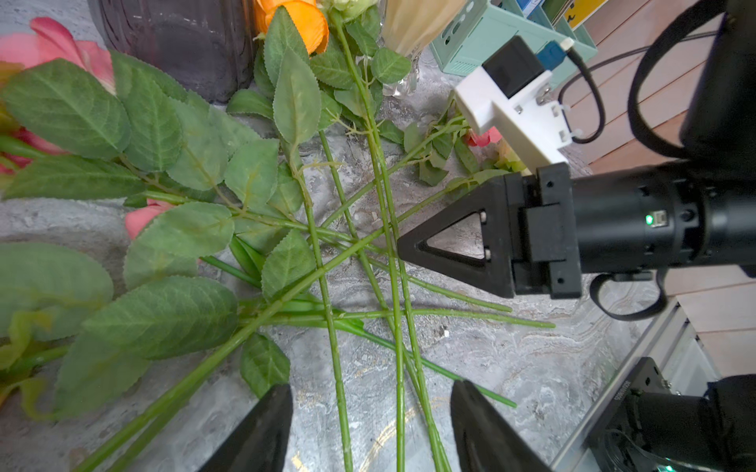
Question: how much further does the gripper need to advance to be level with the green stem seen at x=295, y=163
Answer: Approx. 14 cm.

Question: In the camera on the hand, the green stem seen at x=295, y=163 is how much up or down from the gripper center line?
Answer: The green stem seen at x=295, y=163 is 5 cm up.

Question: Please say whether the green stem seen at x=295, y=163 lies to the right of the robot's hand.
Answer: No

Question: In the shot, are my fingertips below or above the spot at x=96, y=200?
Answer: In the shot, the fingertips are below the spot at x=96, y=200.

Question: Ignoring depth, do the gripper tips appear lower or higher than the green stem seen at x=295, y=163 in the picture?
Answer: The gripper tips are lower in the picture.

